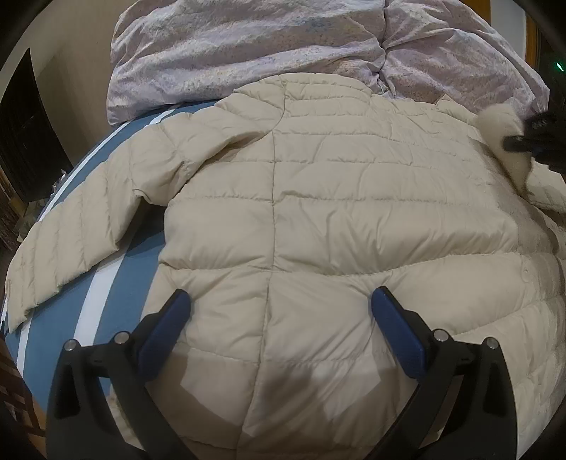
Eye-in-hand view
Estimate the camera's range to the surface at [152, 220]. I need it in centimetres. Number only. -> 16.5
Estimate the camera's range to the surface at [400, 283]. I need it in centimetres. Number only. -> 9.8
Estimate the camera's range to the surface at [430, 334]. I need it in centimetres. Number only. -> 6.1
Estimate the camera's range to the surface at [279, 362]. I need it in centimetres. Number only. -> 8.1
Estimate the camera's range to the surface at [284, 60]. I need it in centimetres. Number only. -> 29.2
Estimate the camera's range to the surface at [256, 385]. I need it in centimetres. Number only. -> 7.5
